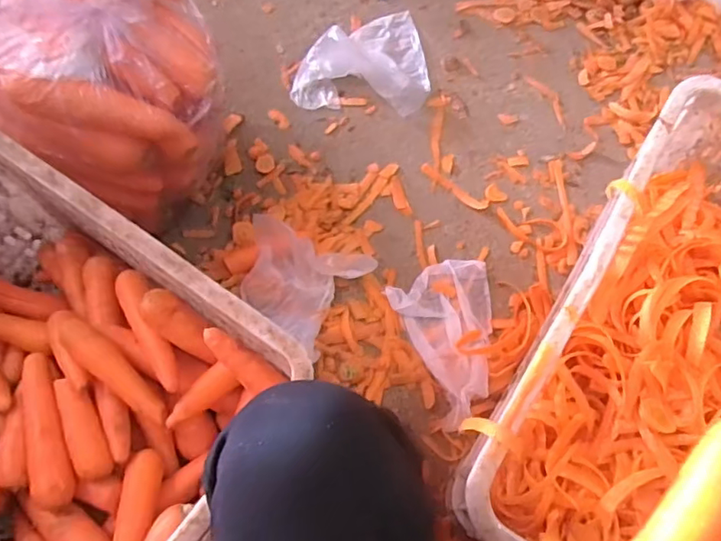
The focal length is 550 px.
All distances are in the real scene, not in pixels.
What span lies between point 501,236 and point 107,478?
1.930 feet

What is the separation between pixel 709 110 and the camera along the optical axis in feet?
1.896

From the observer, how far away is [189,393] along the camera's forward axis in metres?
0.617

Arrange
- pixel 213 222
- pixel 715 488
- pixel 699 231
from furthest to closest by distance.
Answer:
pixel 213 222 > pixel 699 231 > pixel 715 488

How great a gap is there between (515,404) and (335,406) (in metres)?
0.190

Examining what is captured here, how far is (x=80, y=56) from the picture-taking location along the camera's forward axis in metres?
0.622

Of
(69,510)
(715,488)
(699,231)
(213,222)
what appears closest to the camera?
(715,488)

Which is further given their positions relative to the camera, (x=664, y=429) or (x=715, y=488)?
(x=664, y=429)

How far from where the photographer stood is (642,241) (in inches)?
21.83

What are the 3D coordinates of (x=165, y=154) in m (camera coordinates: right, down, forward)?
(-0.227, -0.134, 0.687)

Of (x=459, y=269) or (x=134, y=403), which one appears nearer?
(x=134, y=403)

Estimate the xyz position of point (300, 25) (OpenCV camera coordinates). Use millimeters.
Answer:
(-98, -418, 991)

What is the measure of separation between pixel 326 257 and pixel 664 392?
1.504 feet

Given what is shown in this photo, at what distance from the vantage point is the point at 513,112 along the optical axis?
2.919 ft

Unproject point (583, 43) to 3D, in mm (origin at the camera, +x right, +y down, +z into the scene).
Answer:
(381, -382, 927)

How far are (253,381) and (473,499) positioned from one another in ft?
0.907

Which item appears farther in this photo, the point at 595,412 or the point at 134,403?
the point at 134,403

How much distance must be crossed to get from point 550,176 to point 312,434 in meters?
0.665

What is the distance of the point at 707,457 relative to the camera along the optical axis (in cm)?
29.8

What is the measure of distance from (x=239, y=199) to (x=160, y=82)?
0.777ft

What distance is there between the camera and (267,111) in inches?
36.51

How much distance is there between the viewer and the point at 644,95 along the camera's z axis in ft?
2.867

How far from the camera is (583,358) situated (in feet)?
1.798
